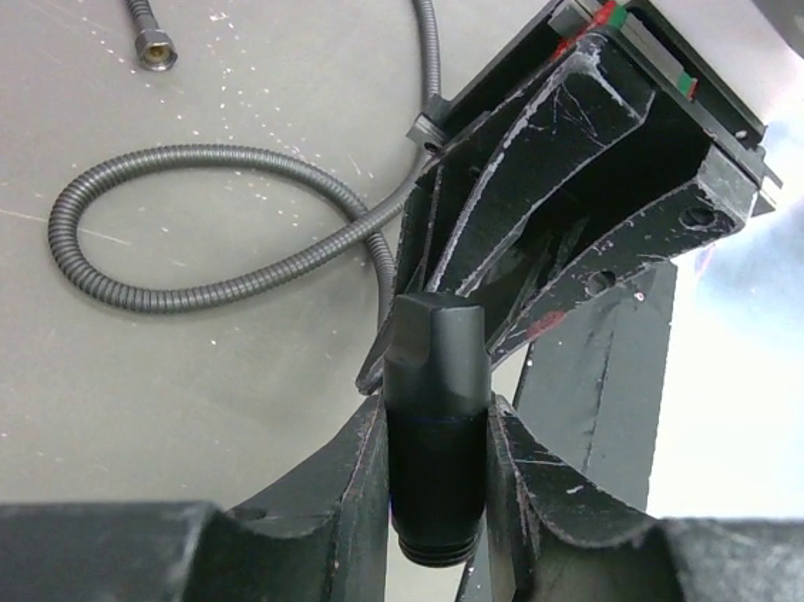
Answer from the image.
The end nut: how wide? No need to be exact. Reply in plain English.
To grasp the end nut, the gripper must open about 2cm.
Give me the range from the camera to the black fitting at x=436, y=359. No need to be exact. Reply in plain English.
The black fitting at x=436, y=359 sits 12cm from the camera.
